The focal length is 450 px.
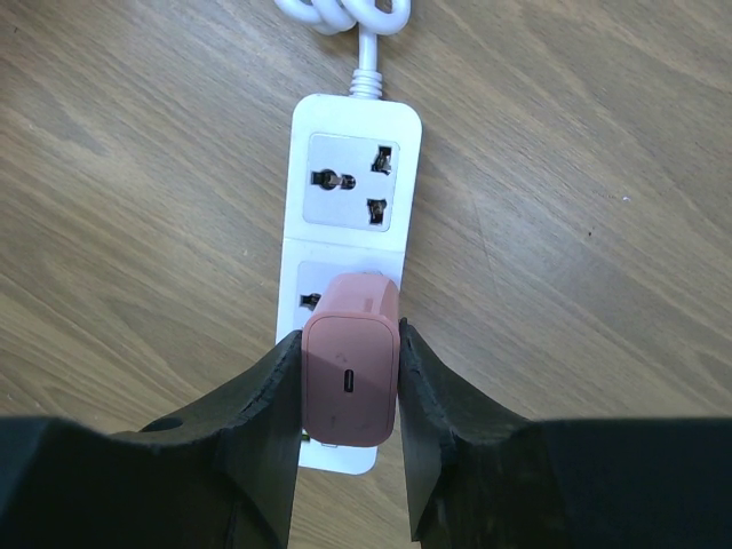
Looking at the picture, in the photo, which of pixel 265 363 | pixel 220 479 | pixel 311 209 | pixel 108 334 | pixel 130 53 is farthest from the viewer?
pixel 108 334

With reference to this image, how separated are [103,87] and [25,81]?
3.6cm

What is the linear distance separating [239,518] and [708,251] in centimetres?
21.6

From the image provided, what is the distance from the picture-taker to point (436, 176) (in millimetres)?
197

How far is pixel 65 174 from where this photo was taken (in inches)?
8.28

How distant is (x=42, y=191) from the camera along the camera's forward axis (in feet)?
0.699

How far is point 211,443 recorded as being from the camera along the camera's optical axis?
0.197ft

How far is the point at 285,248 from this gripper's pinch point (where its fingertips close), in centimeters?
5.1

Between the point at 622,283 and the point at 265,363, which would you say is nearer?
the point at 265,363

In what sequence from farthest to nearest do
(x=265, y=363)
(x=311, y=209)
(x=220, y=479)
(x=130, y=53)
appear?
(x=130, y=53) > (x=311, y=209) > (x=265, y=363) > (x=220, y=479)

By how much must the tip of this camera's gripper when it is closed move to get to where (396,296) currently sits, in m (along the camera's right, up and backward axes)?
(0.015, 0.013, -0.006)

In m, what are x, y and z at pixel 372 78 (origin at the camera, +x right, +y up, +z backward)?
(0.002, 0.080, -0.179)

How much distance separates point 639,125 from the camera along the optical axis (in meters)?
0.186

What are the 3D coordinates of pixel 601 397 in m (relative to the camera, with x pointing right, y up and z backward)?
(0.112, -0.058, -0.216)

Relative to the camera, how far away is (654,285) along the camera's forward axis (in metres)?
0.201

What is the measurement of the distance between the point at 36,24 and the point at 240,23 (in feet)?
0.300

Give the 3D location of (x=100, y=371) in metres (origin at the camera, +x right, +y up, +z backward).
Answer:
(-0.140, -0.049, -0.234)

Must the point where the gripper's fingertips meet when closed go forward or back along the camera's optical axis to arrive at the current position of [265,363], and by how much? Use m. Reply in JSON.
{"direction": "back", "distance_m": 0.040}

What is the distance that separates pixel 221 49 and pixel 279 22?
0.028m

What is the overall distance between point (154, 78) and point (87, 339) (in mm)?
134

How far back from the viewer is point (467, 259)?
205 millimetres

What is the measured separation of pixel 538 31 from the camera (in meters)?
0.180

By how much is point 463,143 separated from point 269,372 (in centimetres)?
13.6

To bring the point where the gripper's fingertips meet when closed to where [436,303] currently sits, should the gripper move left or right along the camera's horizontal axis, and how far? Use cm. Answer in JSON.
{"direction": "right", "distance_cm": 3.7}

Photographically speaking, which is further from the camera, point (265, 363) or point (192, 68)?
point (192, 68)

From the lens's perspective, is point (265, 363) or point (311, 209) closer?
point (265, 363)

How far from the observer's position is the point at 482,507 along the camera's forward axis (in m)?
0.052
